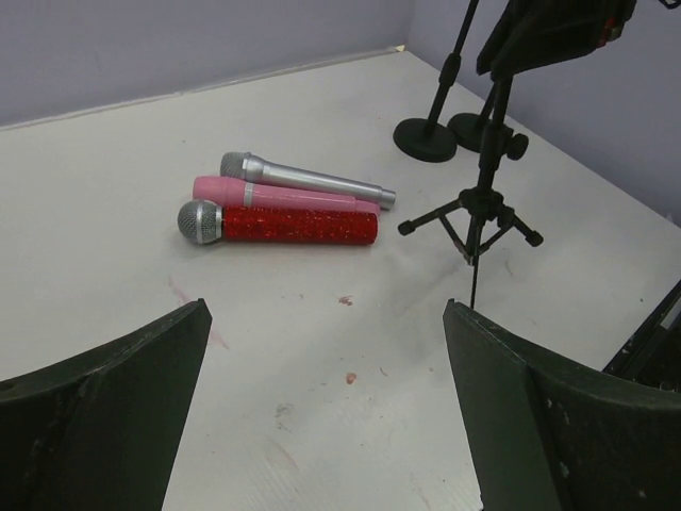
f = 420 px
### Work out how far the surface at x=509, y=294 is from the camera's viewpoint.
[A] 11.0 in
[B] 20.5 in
[B]

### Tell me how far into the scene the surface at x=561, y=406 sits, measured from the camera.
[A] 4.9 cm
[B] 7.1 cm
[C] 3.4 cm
[B]

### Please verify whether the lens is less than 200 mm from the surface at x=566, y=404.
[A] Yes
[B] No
[A]

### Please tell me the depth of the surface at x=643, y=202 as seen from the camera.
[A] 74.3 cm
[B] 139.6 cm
[A]

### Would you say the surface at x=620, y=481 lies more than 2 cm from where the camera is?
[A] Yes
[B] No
[A]

